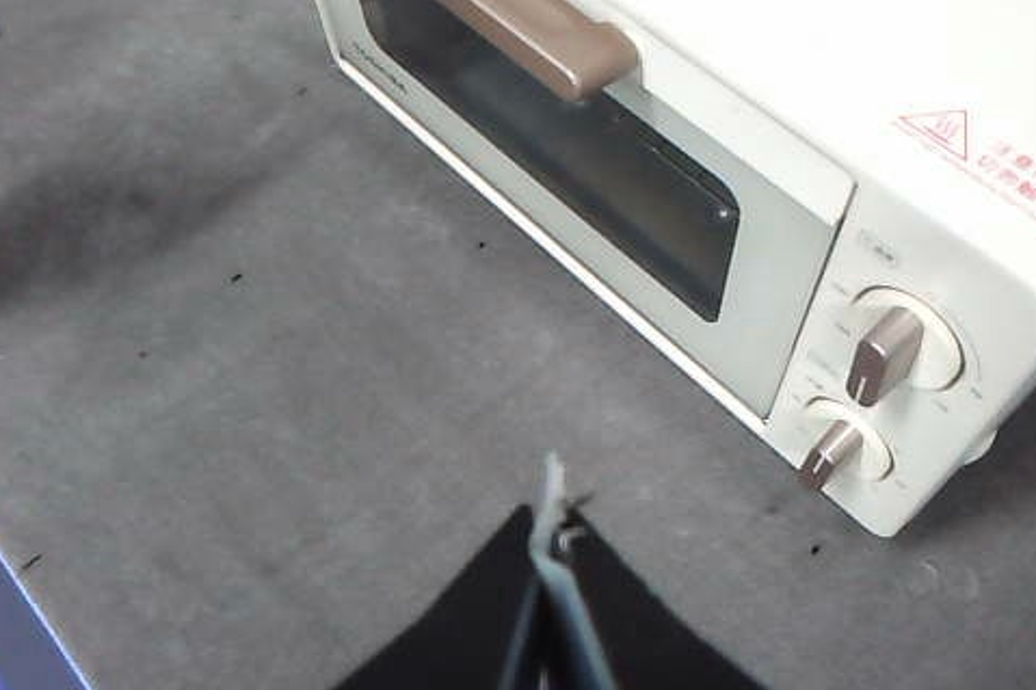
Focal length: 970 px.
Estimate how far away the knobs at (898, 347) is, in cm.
25.7
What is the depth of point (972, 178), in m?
0.248
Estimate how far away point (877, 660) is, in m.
0.392
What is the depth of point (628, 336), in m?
0.466
